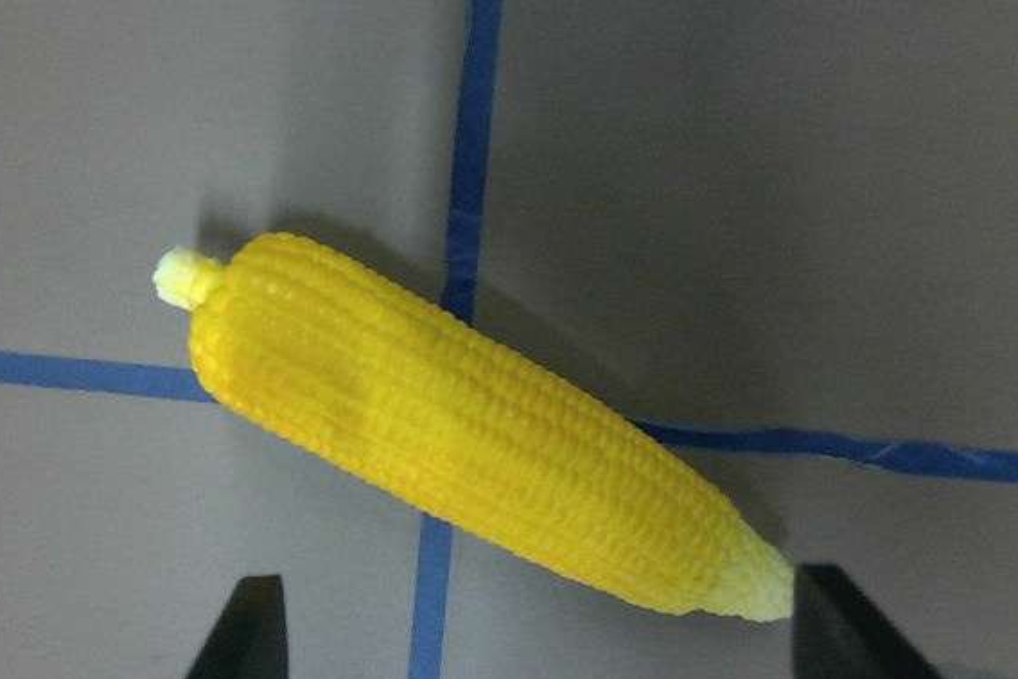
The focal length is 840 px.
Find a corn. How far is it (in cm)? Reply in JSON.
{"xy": [465, 424], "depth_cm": 22.9}
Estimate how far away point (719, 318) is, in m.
0.270
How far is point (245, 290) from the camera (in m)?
0.230
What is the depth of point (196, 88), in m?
0.261
